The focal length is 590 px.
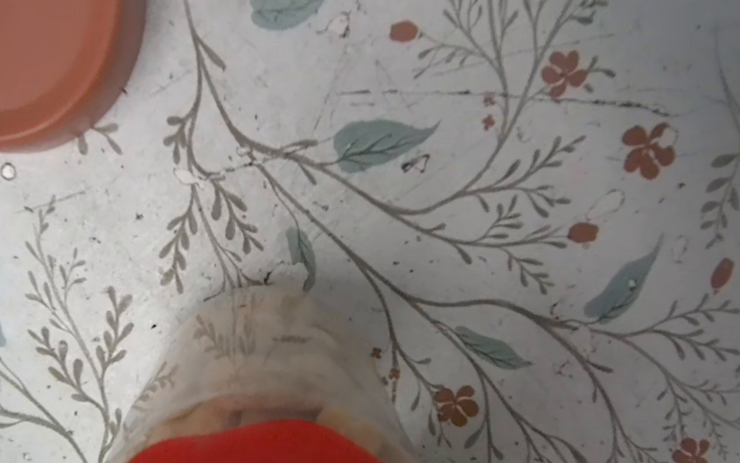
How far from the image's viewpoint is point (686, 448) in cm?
22.8

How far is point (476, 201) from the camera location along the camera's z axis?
0.660ft

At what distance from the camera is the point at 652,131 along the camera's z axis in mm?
208

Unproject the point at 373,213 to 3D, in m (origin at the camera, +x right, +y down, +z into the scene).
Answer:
(0.000, -0.005, 0.196)

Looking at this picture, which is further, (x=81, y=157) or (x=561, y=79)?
(x=561, y=79)

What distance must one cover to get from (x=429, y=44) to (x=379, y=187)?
0.136 ft

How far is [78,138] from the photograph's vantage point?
0.576 feet

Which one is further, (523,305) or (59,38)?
(523,305)

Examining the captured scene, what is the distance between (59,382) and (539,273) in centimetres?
16.7

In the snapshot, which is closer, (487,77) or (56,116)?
(56,116)

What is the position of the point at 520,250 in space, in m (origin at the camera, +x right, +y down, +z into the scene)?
(0.047, 0.007, 0.206)

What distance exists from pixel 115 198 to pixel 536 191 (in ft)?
0.442

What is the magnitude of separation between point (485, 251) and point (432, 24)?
2.65 inches

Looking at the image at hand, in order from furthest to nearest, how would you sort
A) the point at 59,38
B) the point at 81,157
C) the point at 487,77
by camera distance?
the point at 487,77 → the point at 81,157 → the point at 59,38

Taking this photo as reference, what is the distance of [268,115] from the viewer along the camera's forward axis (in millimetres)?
185

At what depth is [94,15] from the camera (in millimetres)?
156

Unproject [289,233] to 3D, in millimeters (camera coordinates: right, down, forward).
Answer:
(-27, 1, 191)

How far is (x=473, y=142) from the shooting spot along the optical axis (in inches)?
7.81

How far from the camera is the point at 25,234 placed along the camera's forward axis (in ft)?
0.575

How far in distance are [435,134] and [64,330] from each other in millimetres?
135

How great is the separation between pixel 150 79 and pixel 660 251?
17.2cm

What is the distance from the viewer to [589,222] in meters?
0.209

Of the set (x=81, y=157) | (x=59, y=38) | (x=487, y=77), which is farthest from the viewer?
(x=487, y=77)
